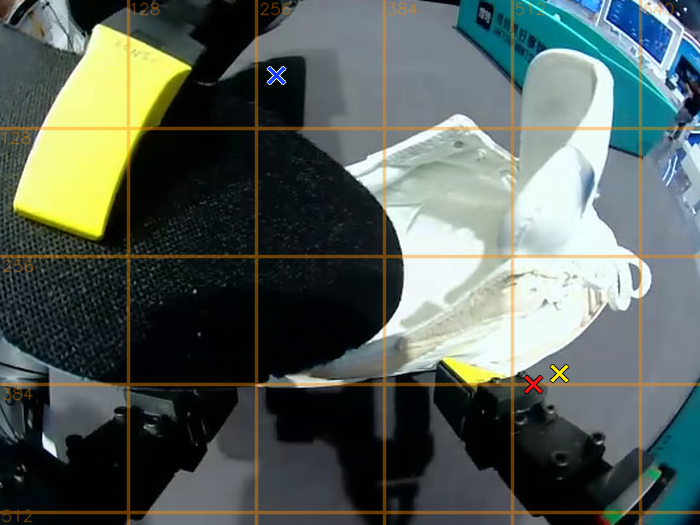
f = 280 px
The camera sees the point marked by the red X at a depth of 2.9 inches.
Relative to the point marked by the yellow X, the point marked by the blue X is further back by 5.7 inches.
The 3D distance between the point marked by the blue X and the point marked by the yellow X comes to 17.5 inches.
